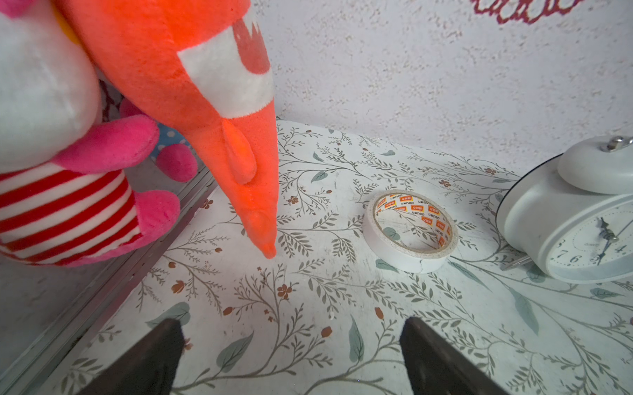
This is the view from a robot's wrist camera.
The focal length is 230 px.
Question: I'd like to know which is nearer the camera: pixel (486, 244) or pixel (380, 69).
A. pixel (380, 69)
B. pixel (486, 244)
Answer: B.

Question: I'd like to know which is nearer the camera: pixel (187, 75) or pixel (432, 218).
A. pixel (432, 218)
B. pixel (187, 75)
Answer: B.

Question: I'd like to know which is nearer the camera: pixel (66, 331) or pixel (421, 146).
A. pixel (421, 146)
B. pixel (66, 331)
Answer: B.

